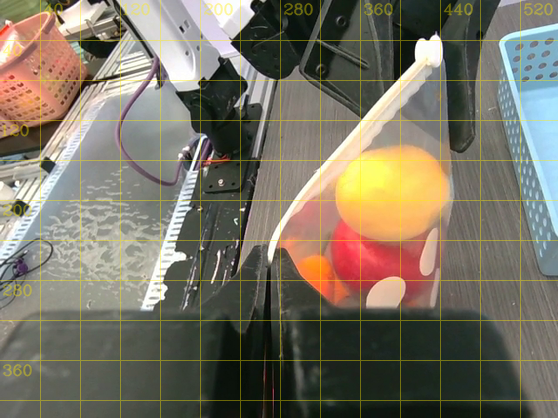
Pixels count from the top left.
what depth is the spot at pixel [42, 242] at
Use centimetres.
62.0 cm.
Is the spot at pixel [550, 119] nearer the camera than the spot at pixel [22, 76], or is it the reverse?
The spot at pixel [550, 119].
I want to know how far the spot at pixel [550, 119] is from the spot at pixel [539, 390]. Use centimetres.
31.9 cm.
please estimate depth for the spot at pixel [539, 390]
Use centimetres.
28.4 cm.
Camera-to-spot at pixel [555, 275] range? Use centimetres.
32.1 cm.
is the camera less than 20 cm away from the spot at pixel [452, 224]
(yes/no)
No.
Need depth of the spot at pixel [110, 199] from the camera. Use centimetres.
62.4 cm.
